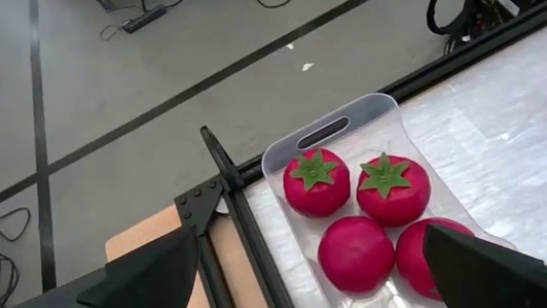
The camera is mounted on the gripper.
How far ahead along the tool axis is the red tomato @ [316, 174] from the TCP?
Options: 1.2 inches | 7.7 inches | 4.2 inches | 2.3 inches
7.7 inches
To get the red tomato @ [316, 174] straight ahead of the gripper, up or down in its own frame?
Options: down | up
down
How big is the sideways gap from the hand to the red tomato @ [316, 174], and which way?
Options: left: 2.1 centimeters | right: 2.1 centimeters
right: 2.1 centimeters
